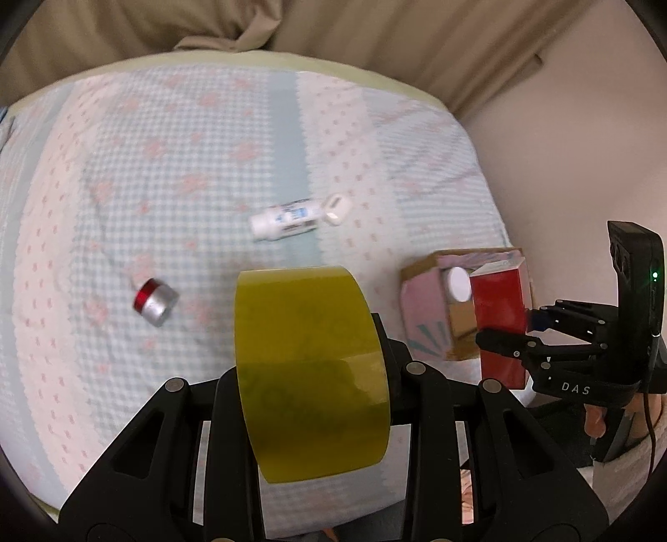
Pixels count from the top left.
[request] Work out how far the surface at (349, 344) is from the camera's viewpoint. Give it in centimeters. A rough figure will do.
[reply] about 7 cm
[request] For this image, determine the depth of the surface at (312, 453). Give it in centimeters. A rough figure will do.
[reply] about 6 cm
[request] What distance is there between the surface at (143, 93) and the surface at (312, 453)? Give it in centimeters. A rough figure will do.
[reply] about 63 cm
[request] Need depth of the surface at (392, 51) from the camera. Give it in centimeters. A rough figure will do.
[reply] about 63 cm
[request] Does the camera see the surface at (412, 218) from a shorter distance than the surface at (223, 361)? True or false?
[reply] false
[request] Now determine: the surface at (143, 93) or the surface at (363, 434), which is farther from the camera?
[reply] the surface at (143, 93)
